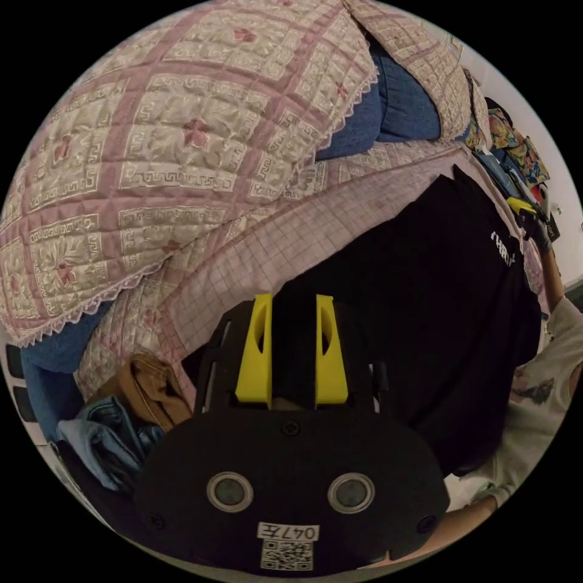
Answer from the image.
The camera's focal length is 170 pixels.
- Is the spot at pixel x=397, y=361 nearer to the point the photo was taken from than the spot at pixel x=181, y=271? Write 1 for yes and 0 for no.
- 1
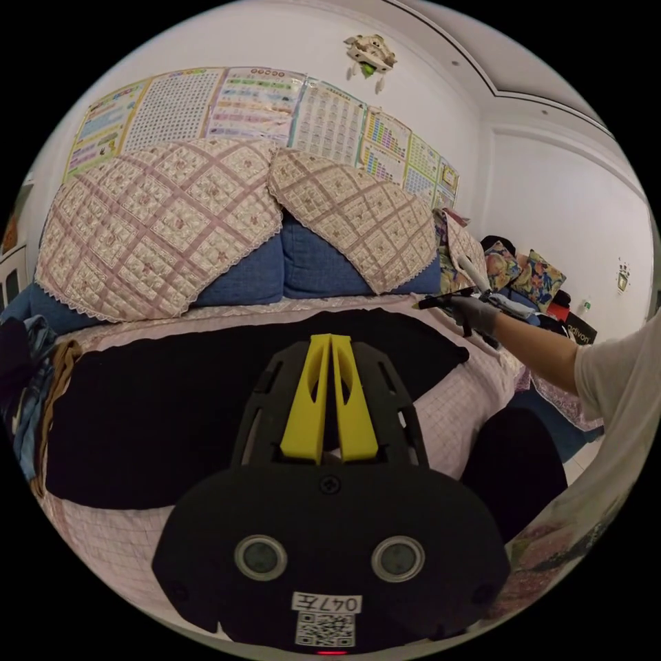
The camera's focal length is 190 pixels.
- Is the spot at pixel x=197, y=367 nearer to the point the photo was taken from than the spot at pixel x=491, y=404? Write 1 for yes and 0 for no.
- 1
